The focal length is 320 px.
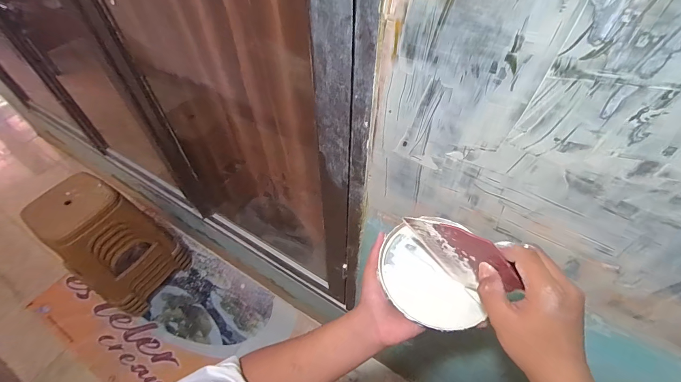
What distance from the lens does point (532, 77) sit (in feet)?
1.026

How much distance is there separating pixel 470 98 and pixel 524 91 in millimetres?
55

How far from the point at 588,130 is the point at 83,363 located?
1.828 m

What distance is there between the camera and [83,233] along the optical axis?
1.097 m

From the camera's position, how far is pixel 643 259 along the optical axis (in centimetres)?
37.8

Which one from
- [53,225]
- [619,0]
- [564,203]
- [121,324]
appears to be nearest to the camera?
[619,0]

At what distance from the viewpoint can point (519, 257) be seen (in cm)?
29.3

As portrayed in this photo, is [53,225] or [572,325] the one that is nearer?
[572,325]

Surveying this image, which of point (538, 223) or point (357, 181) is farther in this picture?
point (357, 181)

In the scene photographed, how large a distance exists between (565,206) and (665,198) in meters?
0.087

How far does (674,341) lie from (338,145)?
0.557 meters

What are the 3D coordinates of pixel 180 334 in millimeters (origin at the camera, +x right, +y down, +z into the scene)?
(-707, 639, 1417)

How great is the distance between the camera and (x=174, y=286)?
1.518 meters

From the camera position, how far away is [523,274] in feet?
0.947

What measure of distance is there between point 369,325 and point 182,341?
1.318 meters

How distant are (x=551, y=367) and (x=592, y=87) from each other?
0.252m

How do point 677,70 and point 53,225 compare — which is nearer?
point 677,70

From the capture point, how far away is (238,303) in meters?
1.487

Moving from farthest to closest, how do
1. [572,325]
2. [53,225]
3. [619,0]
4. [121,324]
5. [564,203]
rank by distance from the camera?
1. [121,324]
2. [53,225]
3. [564,203]
4. [572,325]
5. [619,0]

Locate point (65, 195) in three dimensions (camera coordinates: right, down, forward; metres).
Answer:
(-0.985, 0.015, 1.146)

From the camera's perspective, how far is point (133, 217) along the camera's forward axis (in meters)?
1.257

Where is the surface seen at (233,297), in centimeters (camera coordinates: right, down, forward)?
(-50.4, 50.2, 150.7)

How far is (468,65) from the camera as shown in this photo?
1.113 feet
